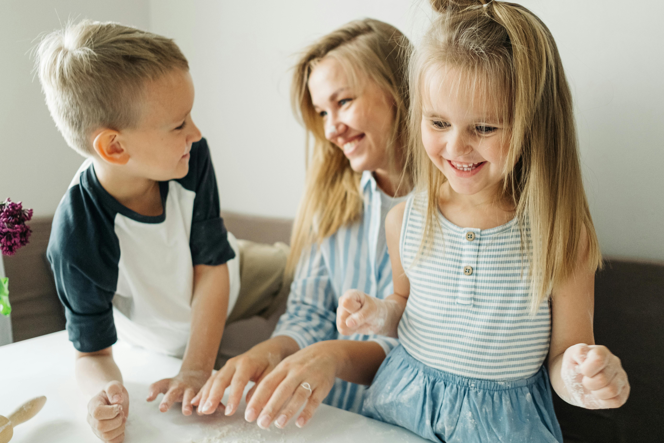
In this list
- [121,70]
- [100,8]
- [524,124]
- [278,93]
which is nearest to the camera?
[524,124]

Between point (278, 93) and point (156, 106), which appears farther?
point (278, 93)

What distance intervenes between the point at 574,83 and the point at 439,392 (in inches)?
23.9

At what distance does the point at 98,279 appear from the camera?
0.81m

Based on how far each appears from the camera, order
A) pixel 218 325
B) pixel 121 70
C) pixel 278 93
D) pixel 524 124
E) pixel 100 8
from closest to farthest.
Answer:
pixel 524 124 < pixel 121 70 < pixel 218 325 < pixel 100 8 < pixel 278 93

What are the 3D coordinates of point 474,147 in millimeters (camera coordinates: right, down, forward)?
(197, -101, 656)

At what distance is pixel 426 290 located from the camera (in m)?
0.75

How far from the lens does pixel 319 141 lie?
1124 millimetres

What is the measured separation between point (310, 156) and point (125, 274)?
59 cm

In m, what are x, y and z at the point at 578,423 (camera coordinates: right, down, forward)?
(0.47, 0.39, 0.92)

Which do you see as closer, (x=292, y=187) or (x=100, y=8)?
(x=100, y=8)

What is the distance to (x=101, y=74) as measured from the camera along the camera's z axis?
2.45ft

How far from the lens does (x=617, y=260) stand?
0.85 metres

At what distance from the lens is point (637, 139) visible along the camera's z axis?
0.84 metres

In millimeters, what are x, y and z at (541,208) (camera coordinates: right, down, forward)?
(294, -18, 667)

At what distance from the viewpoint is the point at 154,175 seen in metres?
0.84

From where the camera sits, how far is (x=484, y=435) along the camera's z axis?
2.25 feet

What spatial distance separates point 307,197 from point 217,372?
0.46 metres

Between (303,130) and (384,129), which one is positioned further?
(303,130)

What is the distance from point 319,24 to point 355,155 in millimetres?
453

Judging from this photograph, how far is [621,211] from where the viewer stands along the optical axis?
0.87 metres

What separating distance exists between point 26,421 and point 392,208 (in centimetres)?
69

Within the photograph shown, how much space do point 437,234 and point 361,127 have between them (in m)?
0.33
